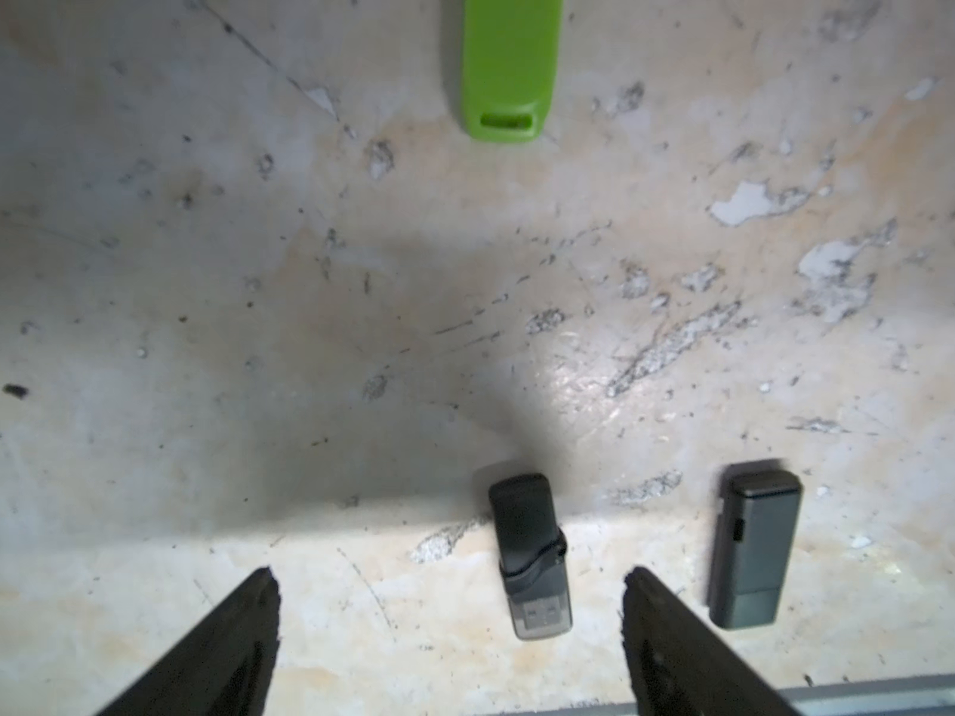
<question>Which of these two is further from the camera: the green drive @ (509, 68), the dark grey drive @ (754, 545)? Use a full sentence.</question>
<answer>In terms of distance to the camera, between the green drive @ (509, 68) and the dark grey drive @ (754, 545) the larger belongs to the dark grey drive.</answer>
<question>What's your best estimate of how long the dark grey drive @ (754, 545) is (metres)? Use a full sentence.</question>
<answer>Based on the photo, the length of the dark grey drive @ (754, 545) is estimated at 0.054 m.</answer>
